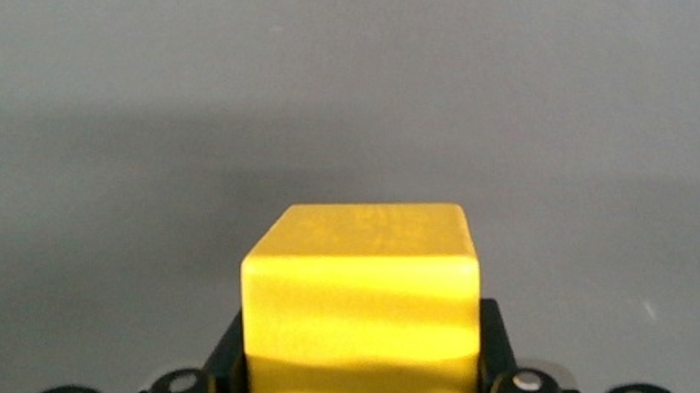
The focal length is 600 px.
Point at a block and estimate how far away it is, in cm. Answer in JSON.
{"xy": [360, 293], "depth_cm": 12.1}
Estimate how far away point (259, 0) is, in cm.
33.5
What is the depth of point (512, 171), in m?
0.355
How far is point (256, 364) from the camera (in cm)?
12.3
